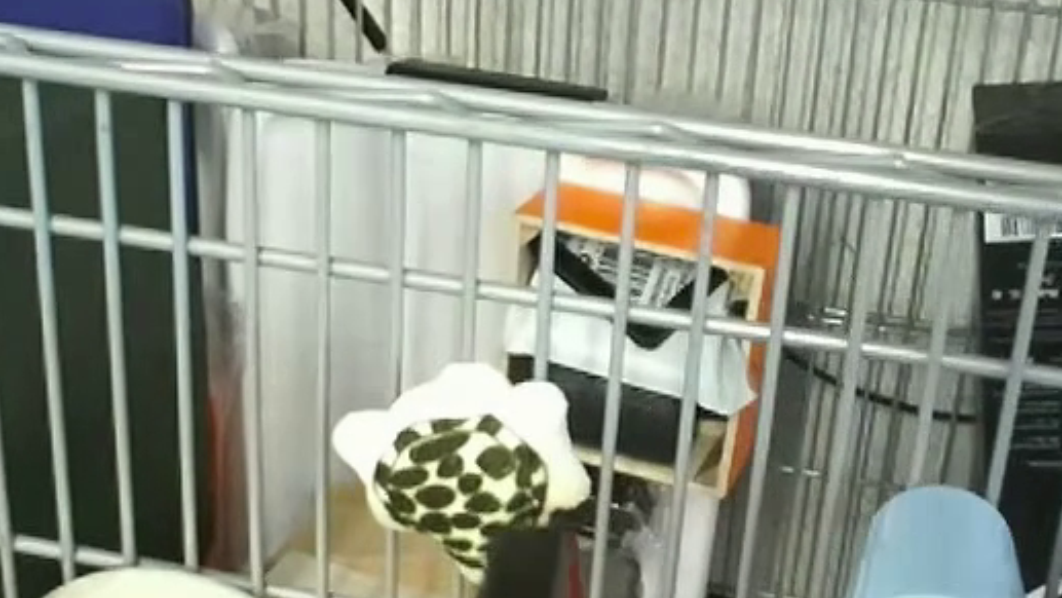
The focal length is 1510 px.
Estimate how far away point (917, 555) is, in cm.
34.0
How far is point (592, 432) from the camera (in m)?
0.77
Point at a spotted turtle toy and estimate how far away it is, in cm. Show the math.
Pixel: (465, 471)
Endpoints: (377, 519), (565, 406)
Size in the image = √((565 − 377)² + (519 − 406)²) = 219 px
True size ≈ 5.6 cm
Distance from the camera = focal length × true size / size in the image = 1510 × 5.6 / 219 = 38.6 cm
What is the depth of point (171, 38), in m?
0.78
